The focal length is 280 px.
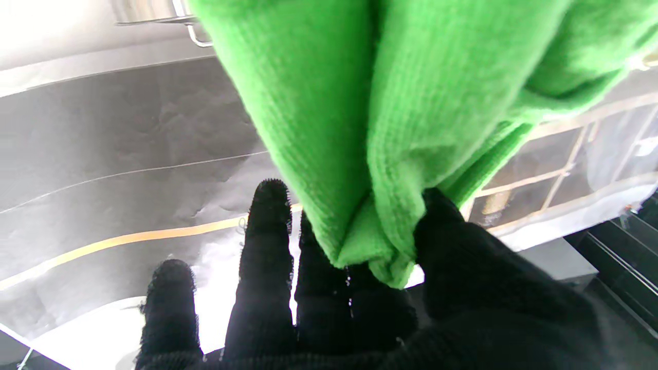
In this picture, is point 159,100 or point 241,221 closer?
point 159,100

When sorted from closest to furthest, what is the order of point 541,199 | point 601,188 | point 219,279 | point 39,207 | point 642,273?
point 39,207
point 219,279
point 541,199
point 601,188
point 642,273

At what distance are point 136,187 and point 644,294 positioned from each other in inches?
119.06

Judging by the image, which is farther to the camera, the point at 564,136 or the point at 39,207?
the point at 564,136

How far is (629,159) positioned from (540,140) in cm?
47.3

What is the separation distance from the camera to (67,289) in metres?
0.599

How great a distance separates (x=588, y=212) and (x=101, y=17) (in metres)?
1.411

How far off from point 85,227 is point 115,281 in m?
0.152

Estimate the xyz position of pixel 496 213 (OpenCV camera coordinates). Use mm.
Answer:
(499, 70, 796)

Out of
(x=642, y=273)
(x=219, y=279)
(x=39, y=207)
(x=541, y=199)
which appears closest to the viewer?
(x=39, y=207)

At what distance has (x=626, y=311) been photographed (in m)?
1.952

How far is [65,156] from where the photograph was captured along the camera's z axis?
47.0 cm

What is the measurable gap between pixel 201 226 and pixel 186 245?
0.063 meters

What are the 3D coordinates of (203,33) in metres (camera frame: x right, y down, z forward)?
(-0.180, -0.239, 0.430)

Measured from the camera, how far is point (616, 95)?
712 millimetres

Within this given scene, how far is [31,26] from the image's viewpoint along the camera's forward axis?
376mm

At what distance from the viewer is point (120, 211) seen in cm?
54.9

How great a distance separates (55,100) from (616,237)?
3.251 meters

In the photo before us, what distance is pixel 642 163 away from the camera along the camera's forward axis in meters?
0.917

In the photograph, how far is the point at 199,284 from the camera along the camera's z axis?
0.666 m

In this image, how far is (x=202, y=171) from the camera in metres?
0.537

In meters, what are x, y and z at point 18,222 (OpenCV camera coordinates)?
(-0.540, 0.060, 0.490)

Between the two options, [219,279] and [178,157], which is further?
[219,279]
